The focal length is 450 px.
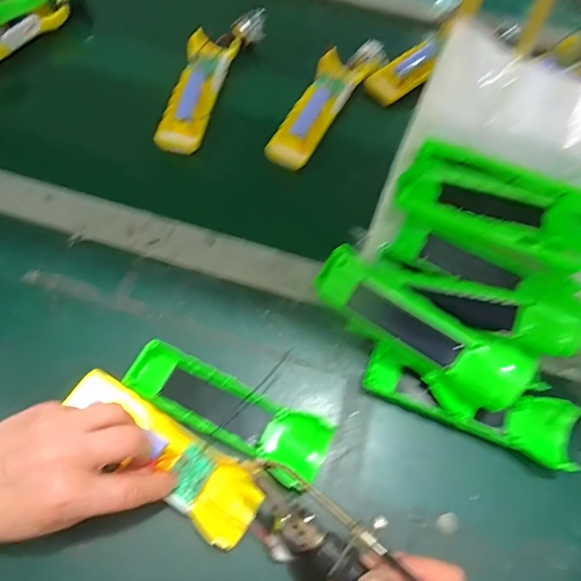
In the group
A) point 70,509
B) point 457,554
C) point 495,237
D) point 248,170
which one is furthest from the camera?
point 248,170

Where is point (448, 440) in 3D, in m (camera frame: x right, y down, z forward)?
(0.126, 0.120, 0.363)

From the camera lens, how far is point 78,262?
0.41 metres

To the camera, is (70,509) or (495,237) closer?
(70,509)

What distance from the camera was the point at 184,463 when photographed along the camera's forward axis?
0.32 meters

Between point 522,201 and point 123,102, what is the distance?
0.56 metres

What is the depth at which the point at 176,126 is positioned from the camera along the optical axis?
0.48 meters

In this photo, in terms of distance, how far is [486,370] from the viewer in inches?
13.13

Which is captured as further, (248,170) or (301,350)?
(248,170)

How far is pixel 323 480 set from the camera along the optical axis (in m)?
0.34

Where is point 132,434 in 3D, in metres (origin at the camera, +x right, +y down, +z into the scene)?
(-0.094, 0.086, 0.271)

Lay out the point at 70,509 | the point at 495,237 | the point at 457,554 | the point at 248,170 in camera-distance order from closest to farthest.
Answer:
the point at 70,509
the point at 457,554
the point at 495,237
the point at 248,170

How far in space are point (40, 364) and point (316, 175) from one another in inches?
23.54

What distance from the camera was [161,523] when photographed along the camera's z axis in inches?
12.96

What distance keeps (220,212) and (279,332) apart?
53.4cm

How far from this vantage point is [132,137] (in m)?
0.72

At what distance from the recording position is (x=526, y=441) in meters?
0.35

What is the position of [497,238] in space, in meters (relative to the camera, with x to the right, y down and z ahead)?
(0.170, -0.043, 0.373)

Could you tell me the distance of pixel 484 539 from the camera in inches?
13.29

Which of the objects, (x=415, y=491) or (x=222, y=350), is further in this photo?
(x=222, y=350)

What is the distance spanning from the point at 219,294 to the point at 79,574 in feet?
0.75

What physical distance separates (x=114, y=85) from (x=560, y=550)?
72.6 cm

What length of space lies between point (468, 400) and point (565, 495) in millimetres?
109
